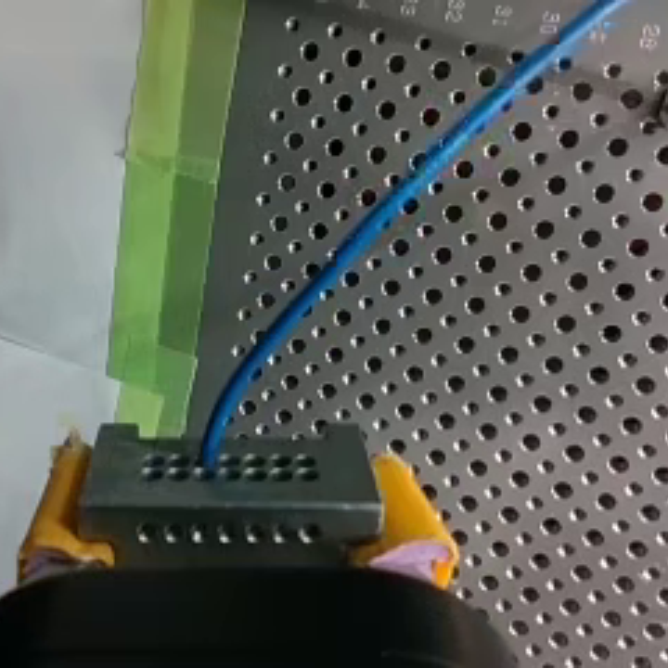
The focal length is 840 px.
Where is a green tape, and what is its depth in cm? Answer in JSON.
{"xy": [182, 32], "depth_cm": 40.5}
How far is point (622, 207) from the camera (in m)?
0.368
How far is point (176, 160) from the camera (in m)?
0.422
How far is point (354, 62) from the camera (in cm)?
38.8
